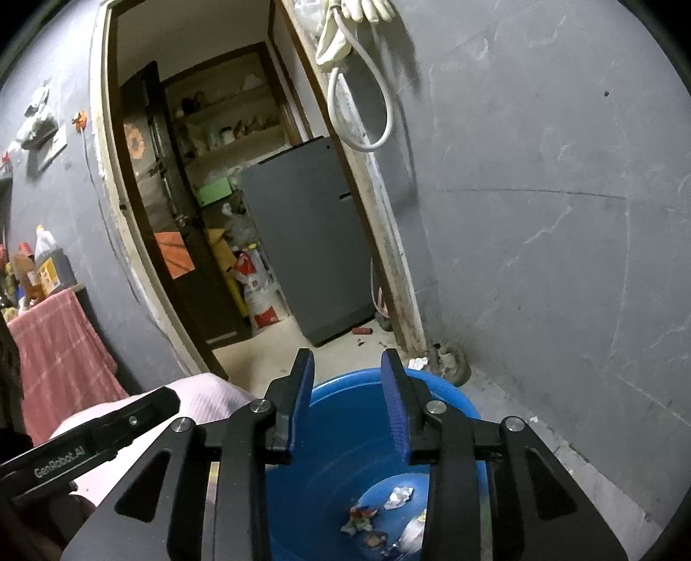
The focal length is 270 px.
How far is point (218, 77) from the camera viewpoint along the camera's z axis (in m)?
1.406

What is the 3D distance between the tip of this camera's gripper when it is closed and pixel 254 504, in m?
0.091

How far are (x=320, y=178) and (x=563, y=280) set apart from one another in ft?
3.067

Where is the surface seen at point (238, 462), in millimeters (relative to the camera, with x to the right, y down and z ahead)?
(-27, 45, 53)

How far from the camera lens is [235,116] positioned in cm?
157.0

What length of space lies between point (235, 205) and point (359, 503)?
5.254 feet

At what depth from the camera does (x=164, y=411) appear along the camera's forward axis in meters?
0.120

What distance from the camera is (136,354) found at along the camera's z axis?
634 mm

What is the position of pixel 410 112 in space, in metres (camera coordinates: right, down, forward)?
(0.173, -0.445, 0.551)

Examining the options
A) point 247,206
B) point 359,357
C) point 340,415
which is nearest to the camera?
point 340,415

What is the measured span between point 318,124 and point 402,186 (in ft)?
3.165

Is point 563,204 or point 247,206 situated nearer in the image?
point 563,204

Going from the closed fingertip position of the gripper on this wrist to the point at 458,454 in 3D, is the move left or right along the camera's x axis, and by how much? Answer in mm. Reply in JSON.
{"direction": "right", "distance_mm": 30}

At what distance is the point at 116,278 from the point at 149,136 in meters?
1.131

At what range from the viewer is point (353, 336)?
1214mm

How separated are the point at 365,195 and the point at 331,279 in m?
0.476

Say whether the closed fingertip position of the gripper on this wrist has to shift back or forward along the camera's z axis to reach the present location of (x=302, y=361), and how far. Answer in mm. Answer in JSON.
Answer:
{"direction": "back", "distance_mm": 21}

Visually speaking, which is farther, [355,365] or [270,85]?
[270,85]

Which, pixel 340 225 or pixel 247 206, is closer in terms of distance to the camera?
pixel 247 206

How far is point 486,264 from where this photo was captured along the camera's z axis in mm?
559

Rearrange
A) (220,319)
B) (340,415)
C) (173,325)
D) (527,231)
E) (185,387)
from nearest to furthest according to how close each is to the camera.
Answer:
1. (185,387)
2. (340,415)
3. (527,231)
4. (173,325)
5. (220,319)

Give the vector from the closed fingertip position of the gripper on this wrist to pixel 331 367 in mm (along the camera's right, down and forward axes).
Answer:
(-50, 291, 936)

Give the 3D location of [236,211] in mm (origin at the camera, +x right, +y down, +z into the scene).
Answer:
(-658, -473, 1512)

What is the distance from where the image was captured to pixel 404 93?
527mm

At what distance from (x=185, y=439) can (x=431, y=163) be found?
2.280 ft

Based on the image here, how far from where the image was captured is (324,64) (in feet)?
1.558

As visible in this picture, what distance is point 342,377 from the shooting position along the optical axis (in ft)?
1.120
